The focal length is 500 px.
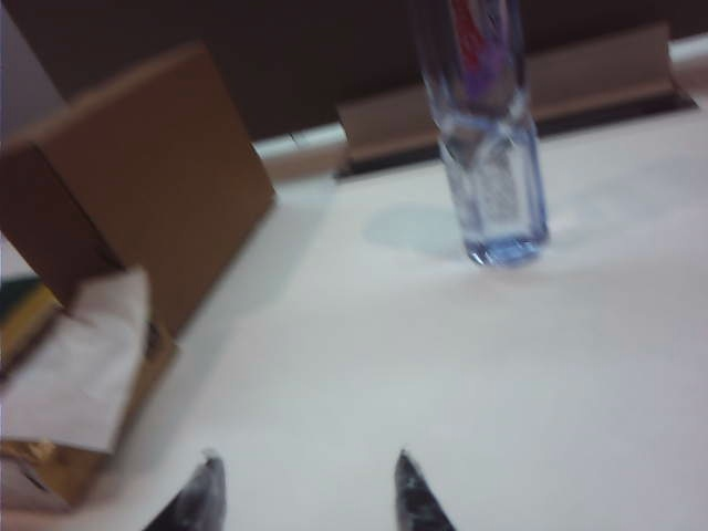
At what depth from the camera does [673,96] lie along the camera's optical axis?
0.501 m

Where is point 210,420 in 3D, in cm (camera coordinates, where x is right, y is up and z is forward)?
(-9.7, -10.2, 32.8)

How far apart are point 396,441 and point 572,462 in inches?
3.43

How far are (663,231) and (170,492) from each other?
1.156ft

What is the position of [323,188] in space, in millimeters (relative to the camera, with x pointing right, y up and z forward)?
(-43, 88, 584)

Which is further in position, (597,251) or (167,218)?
(167,218)

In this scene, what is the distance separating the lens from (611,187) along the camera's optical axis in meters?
0.404

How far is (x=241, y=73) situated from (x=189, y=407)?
464 millimetres

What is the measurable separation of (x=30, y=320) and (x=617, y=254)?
0.551 m

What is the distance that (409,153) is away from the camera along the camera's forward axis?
59.6cm

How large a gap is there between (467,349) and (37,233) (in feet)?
1.053

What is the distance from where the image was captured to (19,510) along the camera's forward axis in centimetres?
31.6

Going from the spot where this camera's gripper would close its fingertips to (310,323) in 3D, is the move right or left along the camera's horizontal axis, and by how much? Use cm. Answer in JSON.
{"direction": "left", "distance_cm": 2.9}

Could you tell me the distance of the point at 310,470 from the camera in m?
0.273

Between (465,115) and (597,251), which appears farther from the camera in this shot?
(597,251)

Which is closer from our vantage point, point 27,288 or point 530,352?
point 530,352

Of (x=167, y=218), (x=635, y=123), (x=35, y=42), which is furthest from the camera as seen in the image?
(x=35, y=42)

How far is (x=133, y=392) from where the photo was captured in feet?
1.162

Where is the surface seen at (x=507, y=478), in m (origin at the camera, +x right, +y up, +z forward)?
(0.068, -0.100, 0.236)

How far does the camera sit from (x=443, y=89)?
0.305 m

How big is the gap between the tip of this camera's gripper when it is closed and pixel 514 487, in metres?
0.170

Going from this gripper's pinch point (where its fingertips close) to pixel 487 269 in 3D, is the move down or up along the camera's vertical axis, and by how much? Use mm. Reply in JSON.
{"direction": "up", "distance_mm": 33}

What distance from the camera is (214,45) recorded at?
2.091ft

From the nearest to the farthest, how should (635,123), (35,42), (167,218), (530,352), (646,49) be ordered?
(530,352)
(167,218)
(635,123)
(646,49)
(35,42)

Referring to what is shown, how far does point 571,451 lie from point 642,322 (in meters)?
0.095

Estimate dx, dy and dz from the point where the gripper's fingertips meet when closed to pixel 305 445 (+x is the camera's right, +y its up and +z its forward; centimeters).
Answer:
(-2.2, -6.6, 19.2)

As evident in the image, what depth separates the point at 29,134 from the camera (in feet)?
1.144
